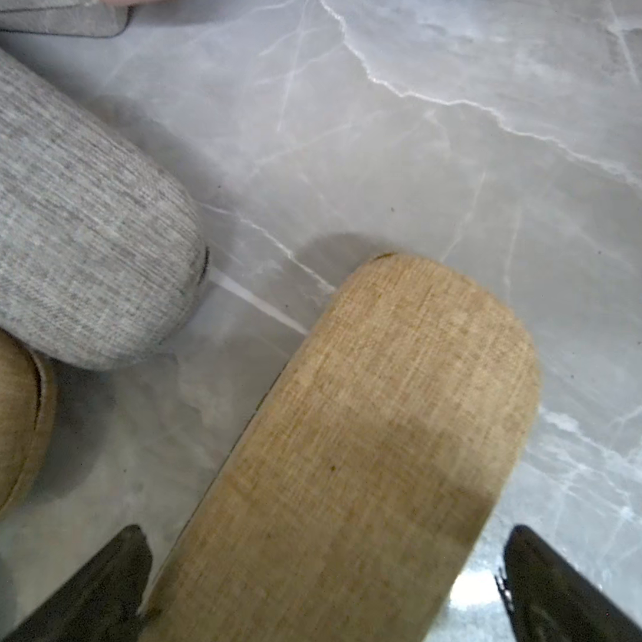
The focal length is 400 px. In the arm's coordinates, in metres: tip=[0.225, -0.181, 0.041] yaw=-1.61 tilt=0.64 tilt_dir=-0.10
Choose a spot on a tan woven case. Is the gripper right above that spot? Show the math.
Tan woven case: pixel (342, 467)
Where the gripper would land: (324, 550)
Offset right in the picture ≈ 0.004 m
Offset up in the picture ≈ 0.019 m
Picture right, in the arm's axes = (cos(yaw), sin(yaw)) = (cos(-1.61), sin(-1.61)) = (-0.039, -0.999)
Picture up, in the arm's axes = (-sin(yaw), cos(yaw)) = (0.999, -0.039)
Move = offset right · picture right + offset up · picture up = 0.004 · (-0.039, -0.999) + 0.019 · (0.999, -0.039) = (0.019, -0.005) m
Target = tip + move = (0.225, -0.181) + (0.019, -0.005) = (0.244, -0.186) m
Length of the move = √(0.019² + (-0.005)²) = 0.01965 m
Lined up (within 0.02 m)? 0.01965 < 0.02, so yes
